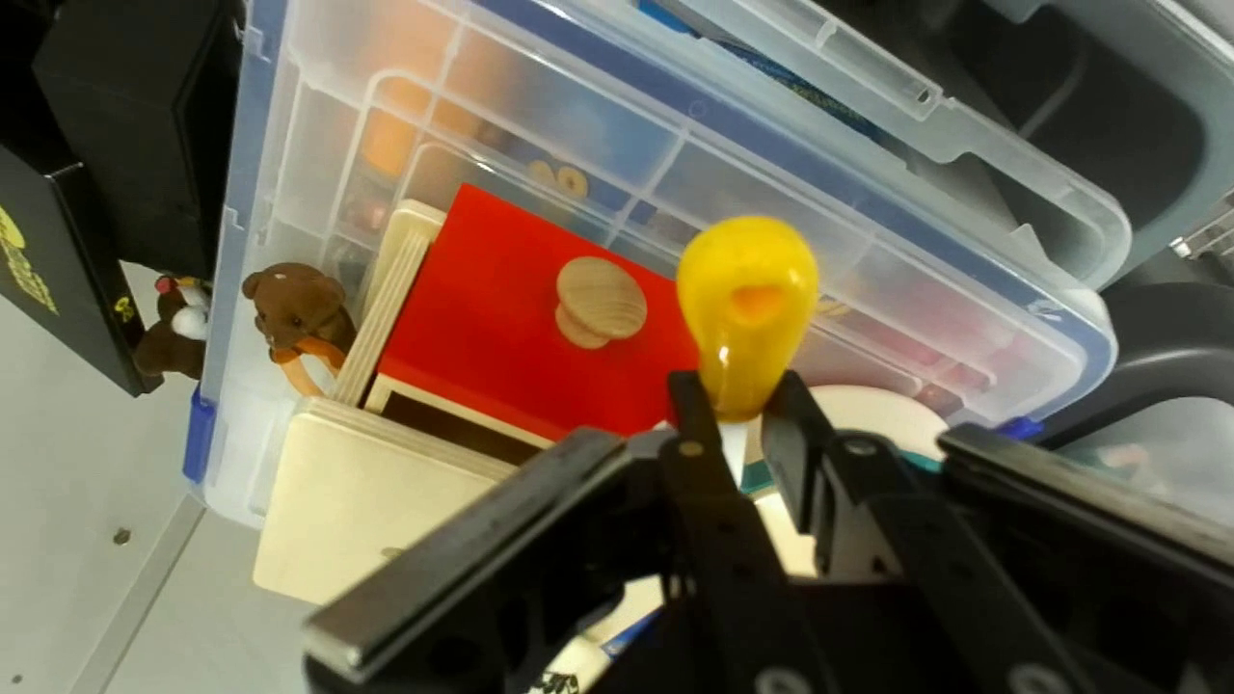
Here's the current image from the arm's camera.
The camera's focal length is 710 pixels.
Question: What's the actual width across the yellow handle? Answer in a sentence.
Answer: The yellow handle is roughly 1.1 in across.

Question: The brown toy @ <306, 326> and the yellow handle: which is further from the camera? Answer in a sentence.
Answer: As for the brown toy @ <306, 326> and the yellow handle, the farther away is the brown toy.

